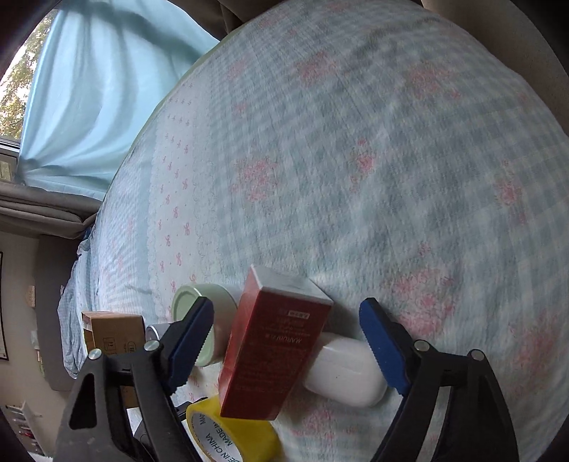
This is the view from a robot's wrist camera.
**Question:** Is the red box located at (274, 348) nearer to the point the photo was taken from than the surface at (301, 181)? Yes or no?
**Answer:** Yes.

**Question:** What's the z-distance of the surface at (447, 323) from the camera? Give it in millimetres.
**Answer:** 87

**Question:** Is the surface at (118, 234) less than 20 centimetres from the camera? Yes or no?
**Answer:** No.

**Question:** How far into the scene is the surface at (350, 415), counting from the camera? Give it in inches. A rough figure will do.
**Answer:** 4

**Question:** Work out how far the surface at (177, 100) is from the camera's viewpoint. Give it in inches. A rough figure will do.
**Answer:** 13

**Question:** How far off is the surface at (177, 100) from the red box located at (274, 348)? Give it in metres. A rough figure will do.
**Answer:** 0.46

